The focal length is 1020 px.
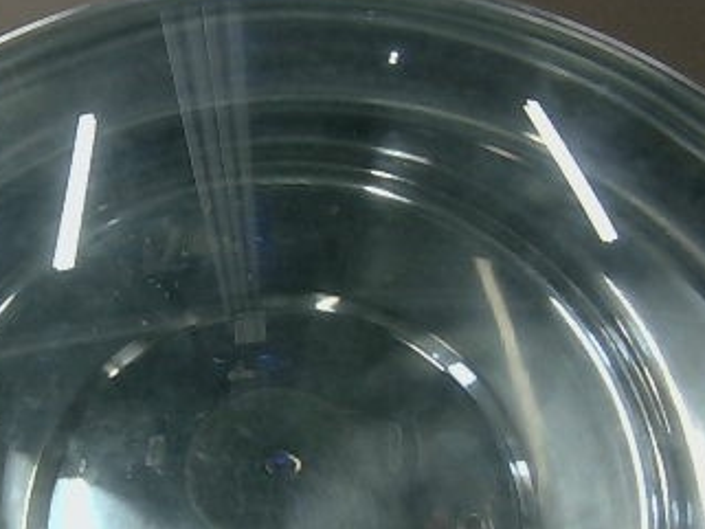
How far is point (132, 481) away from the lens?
0.263 metres

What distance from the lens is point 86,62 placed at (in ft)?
0.592

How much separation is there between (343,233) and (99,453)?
3.42 inches

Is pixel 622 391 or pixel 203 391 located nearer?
pixel 622 391

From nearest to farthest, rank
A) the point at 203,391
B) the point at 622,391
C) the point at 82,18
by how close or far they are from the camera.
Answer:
1. the point at 82,18
2. the point at 622,391
3. the point at 203,391

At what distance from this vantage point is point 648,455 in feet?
0.804

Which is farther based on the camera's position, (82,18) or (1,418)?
(1,418)

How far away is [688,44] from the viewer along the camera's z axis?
313 millimetres

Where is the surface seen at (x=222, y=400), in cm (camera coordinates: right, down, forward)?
(-3.4, 3.6, 26.6)

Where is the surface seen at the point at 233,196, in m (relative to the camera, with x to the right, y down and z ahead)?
(-0.028, -0.016, 0.236)

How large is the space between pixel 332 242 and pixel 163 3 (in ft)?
0.302

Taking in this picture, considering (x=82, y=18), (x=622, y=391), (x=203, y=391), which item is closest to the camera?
(x=82, y=18)

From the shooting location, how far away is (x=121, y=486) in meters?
0.263

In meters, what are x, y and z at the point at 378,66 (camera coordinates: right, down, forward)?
(0.005, -0.036, 0.187)

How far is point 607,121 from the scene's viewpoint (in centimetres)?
18.8

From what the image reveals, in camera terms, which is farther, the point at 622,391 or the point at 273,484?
the point at 273,484

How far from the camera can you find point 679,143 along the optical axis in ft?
0.610

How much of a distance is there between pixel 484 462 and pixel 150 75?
0.461 ft

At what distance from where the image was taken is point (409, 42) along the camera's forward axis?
0.604ft

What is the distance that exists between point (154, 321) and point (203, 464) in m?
0.041

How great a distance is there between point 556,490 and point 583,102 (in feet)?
0.386

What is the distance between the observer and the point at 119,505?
26.3 cm

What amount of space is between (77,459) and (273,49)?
131 millimetres
